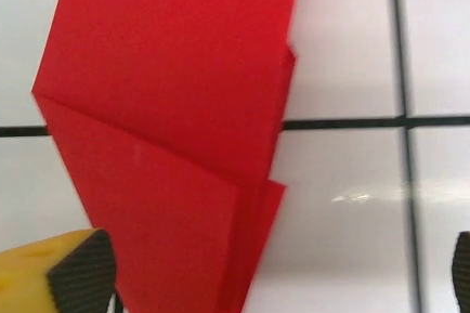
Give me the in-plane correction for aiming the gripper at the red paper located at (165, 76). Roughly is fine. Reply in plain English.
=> Shift it 4 cm left and 1 cm up.
